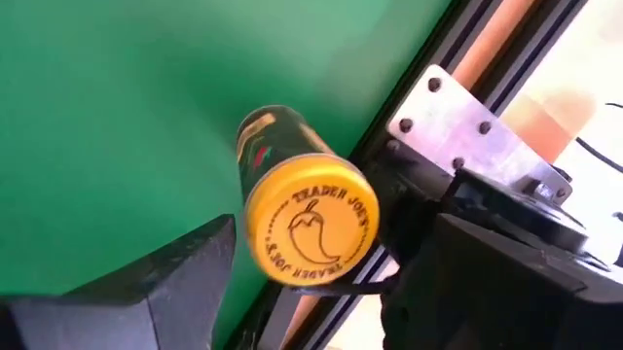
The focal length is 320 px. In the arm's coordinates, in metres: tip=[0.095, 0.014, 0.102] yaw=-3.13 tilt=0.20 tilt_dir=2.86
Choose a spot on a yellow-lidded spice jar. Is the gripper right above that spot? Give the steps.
Yellow-lidded spice jar: pixel (303, 224)
Spot straight below the gripper: (332, 207)
Offset right in the image ≈ -0.012 m
Offset up in the image ≈ -0.006 m
Image right, in the arm's axes = (cos(yaw), sin(yaw)) = (cos(-3.13), sin(-3.13)) = (-1.000, -0.012)
Image up, in the arm's axes = (-sin(yaw), cos(yaw)) = (0.012, -1.000)
Move = offset right × image right + offset up × image up = -0.012 × (-1.000, -0.012) + (-0.006) × (0.012, -1.000) = (0.012, 0.006) m
Target = tip + move = (0.095, 0.014) + (0.012, 0.006) = (0.107, 0.020) m
Length of the move = √(0.012² + 0.006²) = 0.013 m
Lined up (within 0.02 m)? 0.013 < 0.02, so yes
